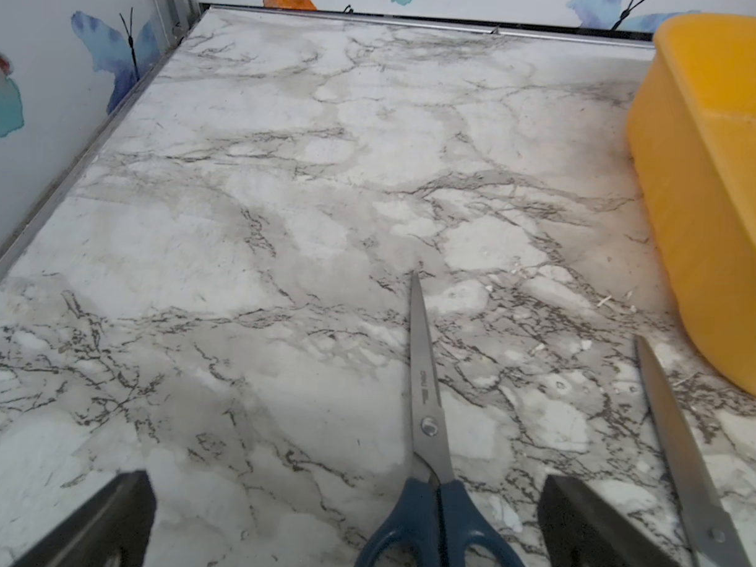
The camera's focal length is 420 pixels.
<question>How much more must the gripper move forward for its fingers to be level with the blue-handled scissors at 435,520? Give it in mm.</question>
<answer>The blue-handled scissors at 435,520: 37 mm.</answer>
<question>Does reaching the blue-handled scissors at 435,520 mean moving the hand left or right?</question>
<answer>The blue-handled scissors at 435,520? right.</answer>
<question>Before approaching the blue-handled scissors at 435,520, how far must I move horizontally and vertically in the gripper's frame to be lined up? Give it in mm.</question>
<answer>Shift 34 mm to the right and 66 mm down.</answer>
